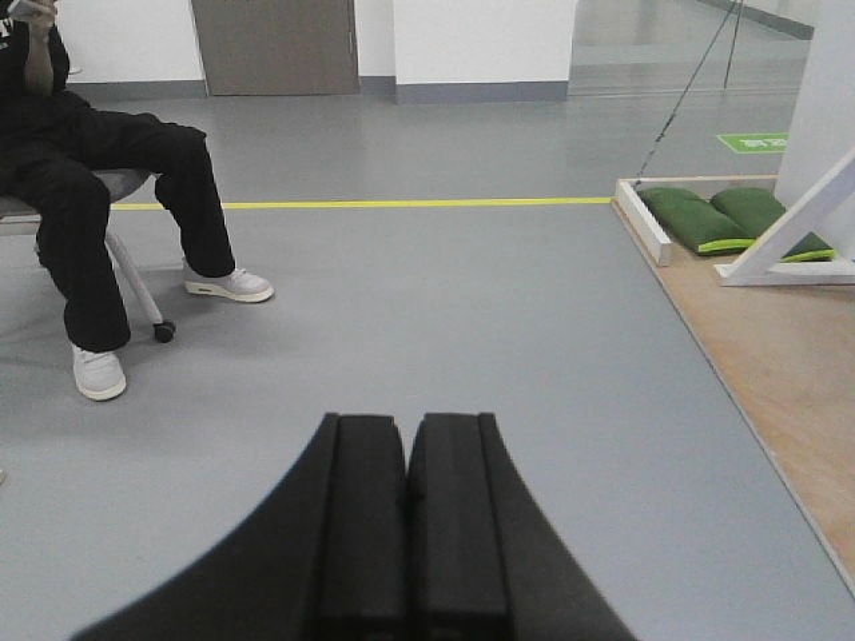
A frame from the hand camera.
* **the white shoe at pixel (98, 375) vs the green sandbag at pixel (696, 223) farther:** green sandbag
